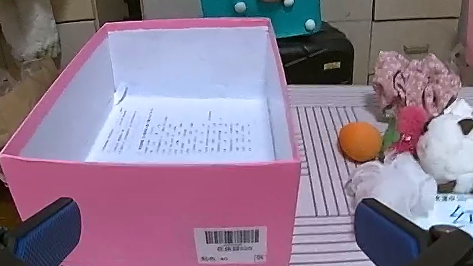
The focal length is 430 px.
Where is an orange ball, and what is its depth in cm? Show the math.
Location: (360, 141)
Edge pixels: (337, 142), (382, 142)
Apparent size = 382 - 337 = 45 px
Actual size ≈ 4.6 cm
Depth = focal length × actual size / apparent size = 430 × 4.6 / 45 = 44.0 cm
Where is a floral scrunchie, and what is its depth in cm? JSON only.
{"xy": [415, 78], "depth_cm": 44.0}
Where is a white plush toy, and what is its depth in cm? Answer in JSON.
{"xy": [464, 147], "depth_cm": 33.3}
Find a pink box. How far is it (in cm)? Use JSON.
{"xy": [151, 207], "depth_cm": 27.1}
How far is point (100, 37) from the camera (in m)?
0.488
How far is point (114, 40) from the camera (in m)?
0.519
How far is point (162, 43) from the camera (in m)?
0.518
